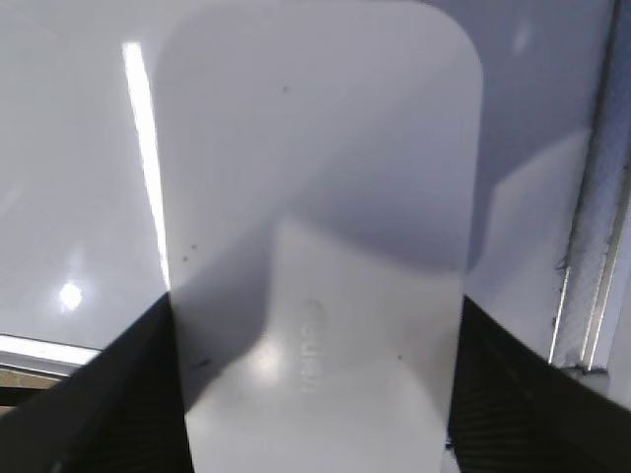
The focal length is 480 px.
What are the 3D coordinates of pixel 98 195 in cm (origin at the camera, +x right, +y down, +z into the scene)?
(-8.7, -0.9, 19.2)

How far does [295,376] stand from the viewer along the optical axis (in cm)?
10.2

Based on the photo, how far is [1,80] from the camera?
0.18 meters

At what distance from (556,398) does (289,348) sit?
0.163 feet

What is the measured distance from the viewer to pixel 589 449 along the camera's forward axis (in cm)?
6.1

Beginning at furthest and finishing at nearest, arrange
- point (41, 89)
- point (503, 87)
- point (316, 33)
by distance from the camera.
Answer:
point (41, 89) → point (503, 87) → point (316, 33)

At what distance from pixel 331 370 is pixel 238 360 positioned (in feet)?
0.07

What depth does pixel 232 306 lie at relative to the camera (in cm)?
9.8

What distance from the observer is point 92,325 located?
0.22 m

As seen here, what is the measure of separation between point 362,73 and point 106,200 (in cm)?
14.3

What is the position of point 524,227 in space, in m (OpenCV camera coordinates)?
(0.066, 0.003, 0.156)

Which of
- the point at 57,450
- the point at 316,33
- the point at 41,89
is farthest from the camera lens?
the point at 41,89

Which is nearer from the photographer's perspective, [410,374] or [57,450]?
[57,450]

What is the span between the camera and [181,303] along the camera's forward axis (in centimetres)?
9.9

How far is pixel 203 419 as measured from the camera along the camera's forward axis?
10.7 cm

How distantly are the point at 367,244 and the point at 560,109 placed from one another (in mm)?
86

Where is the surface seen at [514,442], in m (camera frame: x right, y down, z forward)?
(0.031, 0.036, 0.077)

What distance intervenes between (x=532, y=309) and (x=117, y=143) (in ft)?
0.53

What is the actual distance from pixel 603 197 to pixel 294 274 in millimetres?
106

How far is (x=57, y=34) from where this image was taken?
171 mm

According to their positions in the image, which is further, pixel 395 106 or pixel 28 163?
pixel 28 163

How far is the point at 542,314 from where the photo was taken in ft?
0.55

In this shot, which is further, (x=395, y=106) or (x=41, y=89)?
(x=41, y=89)
